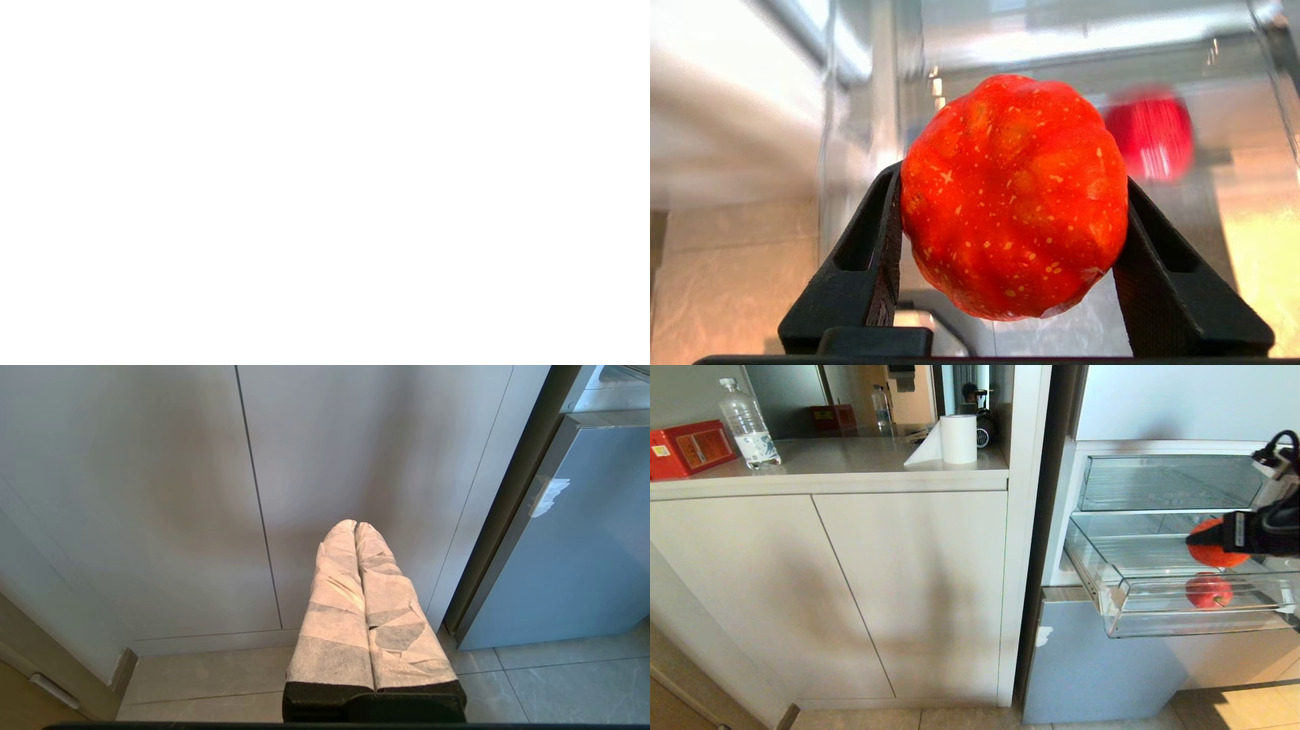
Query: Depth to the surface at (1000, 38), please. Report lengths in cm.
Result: 38.6 cm
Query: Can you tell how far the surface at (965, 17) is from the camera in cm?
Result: 37.9 cm
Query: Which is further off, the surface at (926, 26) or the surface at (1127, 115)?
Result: the surface at (926, 26)
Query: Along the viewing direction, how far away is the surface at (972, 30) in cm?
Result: 38.2 cm
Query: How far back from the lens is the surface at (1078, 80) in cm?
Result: 41.6 cm
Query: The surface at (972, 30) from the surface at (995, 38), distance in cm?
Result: 2.7 cm
